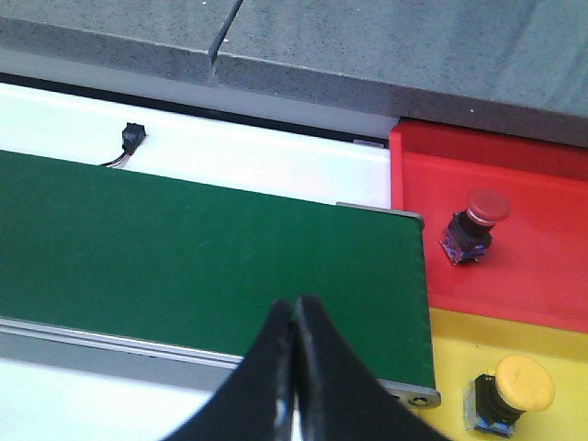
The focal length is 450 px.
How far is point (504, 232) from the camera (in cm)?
47.1
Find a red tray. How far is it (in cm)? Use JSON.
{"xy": [529, 279], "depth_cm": 43.4}
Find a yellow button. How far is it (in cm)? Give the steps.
Location: (525, 386)
Edges: (496, 383), (552, 383)
Apparent span = 552 - 496 = 56 px
True span: about 3.5 cm
Distance = focal length * true span / apparent span = 450 * 3.5 / 56 = 28.1 cm
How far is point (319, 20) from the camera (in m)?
0.552
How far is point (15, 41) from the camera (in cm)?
51.2
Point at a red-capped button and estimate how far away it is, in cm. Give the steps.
Location: (489, 206)
Edges: (468, 205), (509, 205)
Apparent span = 509 - 468 = 41 px
True span: about 3.5 cm
Distance = focal length * true span / apparent span = 450 * 3.5 / 41 = 38.4 cm
